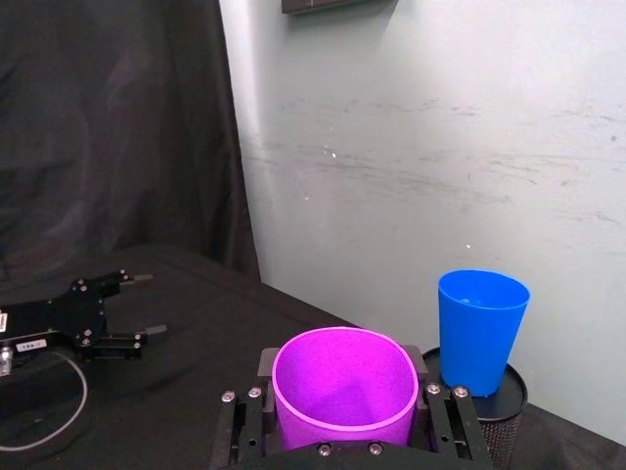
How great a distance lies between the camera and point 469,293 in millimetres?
313

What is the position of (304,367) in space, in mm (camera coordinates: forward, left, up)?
(161, 3, -55)

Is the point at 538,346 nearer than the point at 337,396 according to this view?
No

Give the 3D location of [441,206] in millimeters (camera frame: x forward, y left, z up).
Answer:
(734, -247, 56)

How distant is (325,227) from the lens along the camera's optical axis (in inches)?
37.54

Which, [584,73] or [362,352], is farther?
[584,73]

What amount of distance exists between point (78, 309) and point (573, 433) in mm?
498

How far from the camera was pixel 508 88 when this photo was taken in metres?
0.605

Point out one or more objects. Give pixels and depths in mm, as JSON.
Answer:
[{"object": "purple cup", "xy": [343, 388], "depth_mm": 166}, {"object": "blue cup", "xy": [480, 331], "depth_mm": 265}]

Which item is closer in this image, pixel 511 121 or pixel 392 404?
pixel 392 404

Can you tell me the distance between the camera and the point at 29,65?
2.168ft

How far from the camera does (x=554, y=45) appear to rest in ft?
1.806

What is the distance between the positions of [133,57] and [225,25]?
34.7 centimetres

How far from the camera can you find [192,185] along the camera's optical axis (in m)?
0.875

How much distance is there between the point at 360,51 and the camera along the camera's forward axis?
2.485 feet

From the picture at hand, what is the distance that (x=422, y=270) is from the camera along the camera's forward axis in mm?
805

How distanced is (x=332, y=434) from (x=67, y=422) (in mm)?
377

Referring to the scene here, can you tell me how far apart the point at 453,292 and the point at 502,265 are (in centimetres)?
44.4
